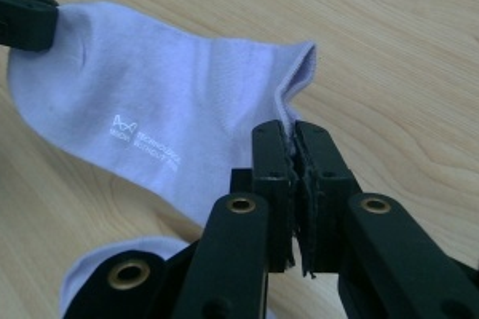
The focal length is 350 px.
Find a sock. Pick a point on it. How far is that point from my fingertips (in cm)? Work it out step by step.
Where the fingertips would meet: at (283, 147), depth ≈ 11.2 cm
Sock: at (147, 96), depth ≈ 16.9 cm
Forward = object depth - fingertip depth = 16.9 - 11.2 = 5.7 cm
Right of the fingertips ≈ -6.2 cm
Down from the fingertips ≈ -2.2 cm
Distance = √(forward² + right² + down²) = √(5.7² + (-6.2)² + (-2.2)²) = 8.7 cm
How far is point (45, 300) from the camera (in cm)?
17.4
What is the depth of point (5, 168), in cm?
22.5
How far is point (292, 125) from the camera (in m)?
0.103
